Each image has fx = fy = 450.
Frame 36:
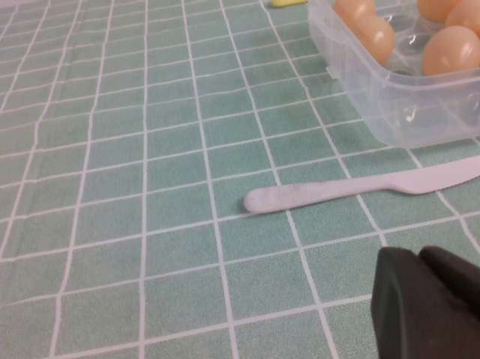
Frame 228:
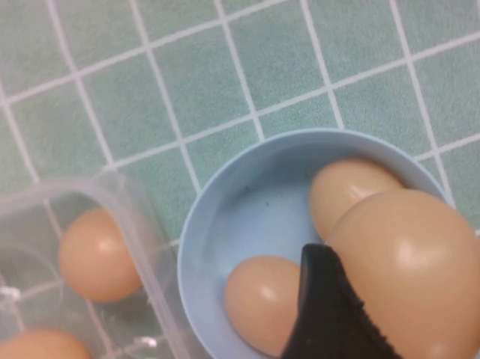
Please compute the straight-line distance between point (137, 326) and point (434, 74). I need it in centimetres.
21.3
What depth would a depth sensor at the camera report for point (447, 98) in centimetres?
23.7
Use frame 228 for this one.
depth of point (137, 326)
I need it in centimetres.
26.5
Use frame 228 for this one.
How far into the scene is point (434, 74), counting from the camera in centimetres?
23.5
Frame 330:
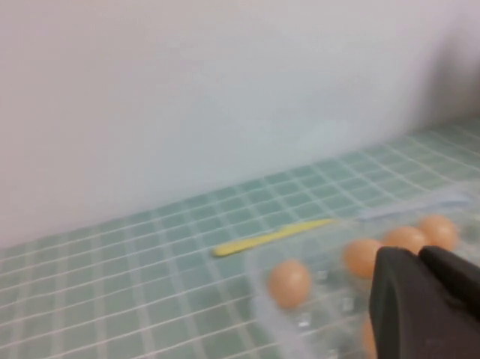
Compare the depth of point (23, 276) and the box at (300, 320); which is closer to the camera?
box at (300, 320)
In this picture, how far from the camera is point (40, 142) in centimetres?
65.2
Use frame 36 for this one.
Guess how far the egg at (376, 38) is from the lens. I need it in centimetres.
40.0
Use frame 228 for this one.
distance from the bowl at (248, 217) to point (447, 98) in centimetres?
12.0
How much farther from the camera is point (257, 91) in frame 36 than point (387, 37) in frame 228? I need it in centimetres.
18.9
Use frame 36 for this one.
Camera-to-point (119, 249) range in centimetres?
30.1
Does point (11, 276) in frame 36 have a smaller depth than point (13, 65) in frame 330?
Yes
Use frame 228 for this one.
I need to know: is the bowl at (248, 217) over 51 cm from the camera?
No
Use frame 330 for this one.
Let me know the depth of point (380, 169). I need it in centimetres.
73.5
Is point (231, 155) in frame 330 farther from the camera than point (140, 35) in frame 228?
Yes
